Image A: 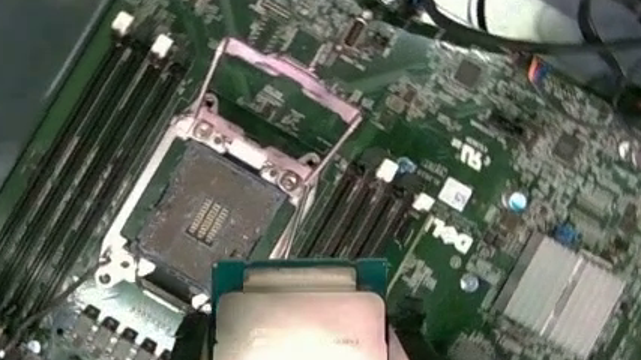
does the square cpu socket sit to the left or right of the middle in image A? left
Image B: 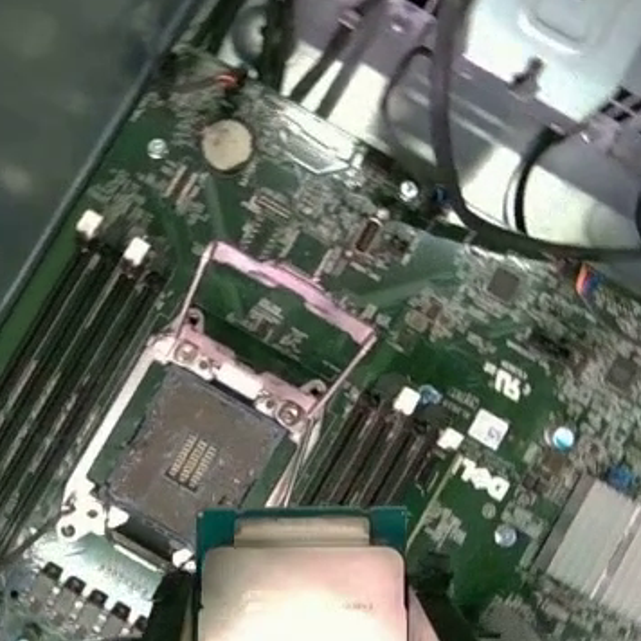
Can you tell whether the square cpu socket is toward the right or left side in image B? left
